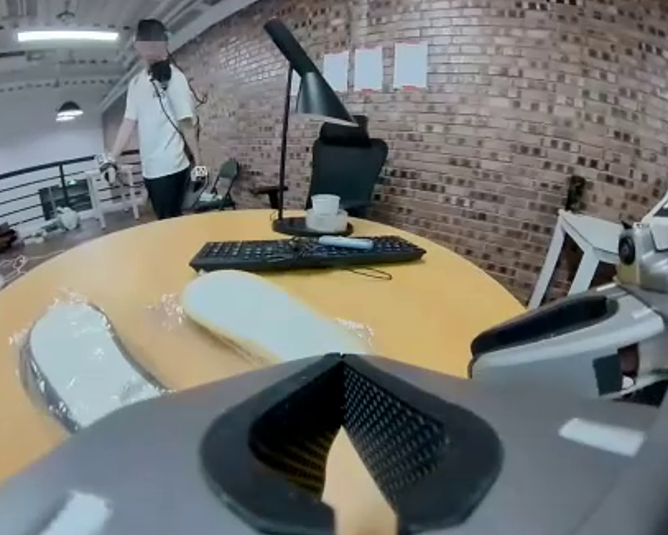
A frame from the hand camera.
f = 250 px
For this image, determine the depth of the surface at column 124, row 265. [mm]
430 mm.
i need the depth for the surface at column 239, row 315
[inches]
11.3 in.
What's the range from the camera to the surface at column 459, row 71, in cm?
108.9 cm.
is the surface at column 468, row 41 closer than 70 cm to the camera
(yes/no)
No.
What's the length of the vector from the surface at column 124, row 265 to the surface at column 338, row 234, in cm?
49.2 cm.
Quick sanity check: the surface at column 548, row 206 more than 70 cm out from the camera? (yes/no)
Yes.
